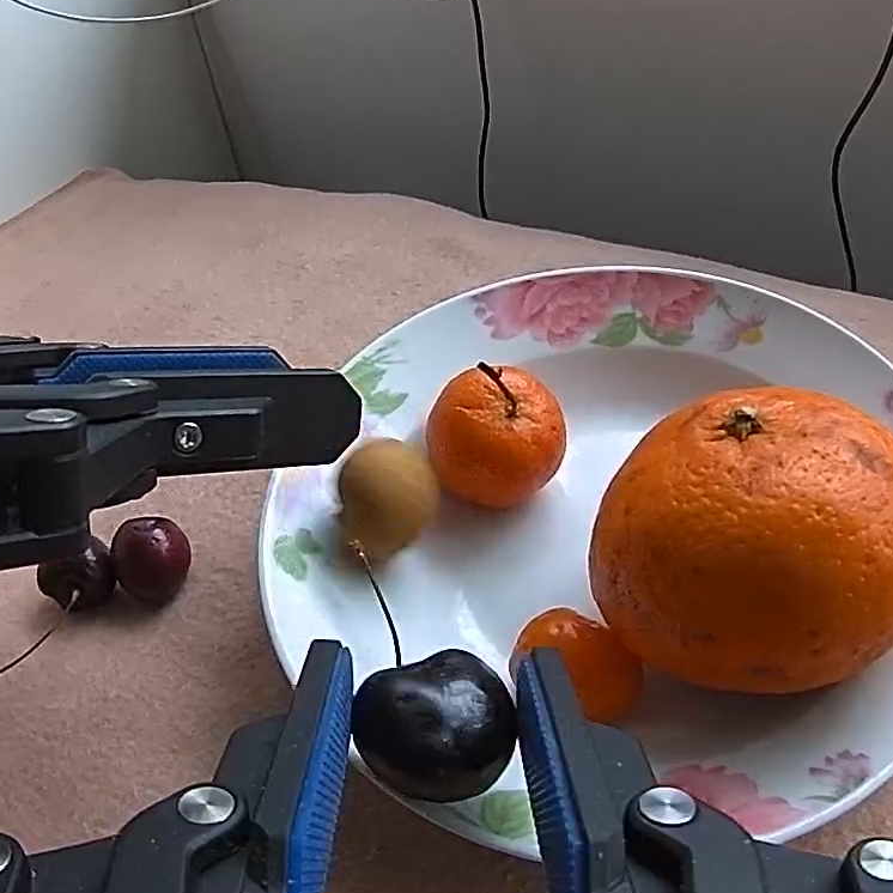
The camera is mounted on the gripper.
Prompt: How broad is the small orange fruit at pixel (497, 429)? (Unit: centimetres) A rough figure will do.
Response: around 4 centimeters

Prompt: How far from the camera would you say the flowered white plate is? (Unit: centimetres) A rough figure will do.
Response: around 22 centimeters

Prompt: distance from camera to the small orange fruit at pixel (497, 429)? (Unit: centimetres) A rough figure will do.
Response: around 18 centimeters

